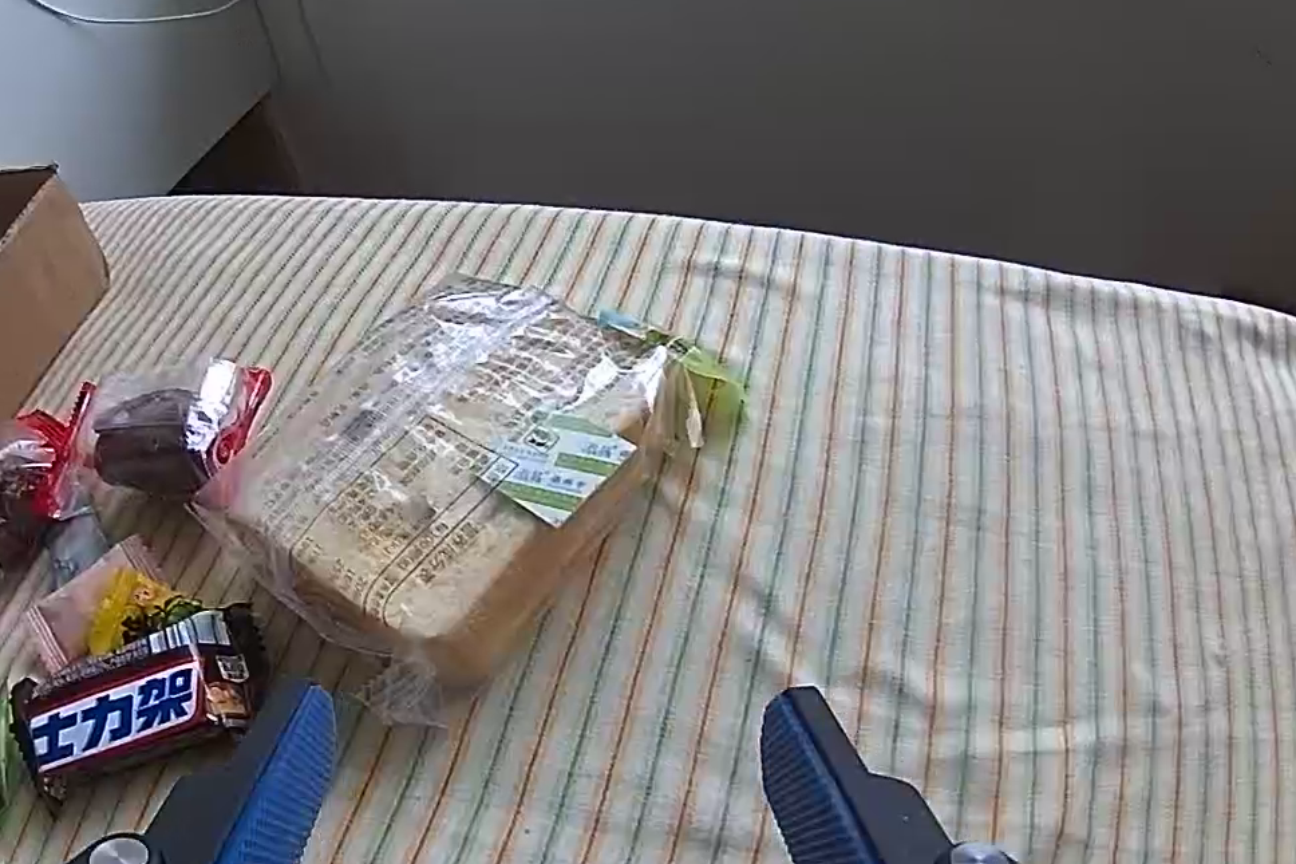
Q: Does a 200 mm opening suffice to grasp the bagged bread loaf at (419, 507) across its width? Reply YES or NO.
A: YES
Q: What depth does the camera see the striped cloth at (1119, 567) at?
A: ~190 mm
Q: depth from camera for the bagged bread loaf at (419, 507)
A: ~188 mm
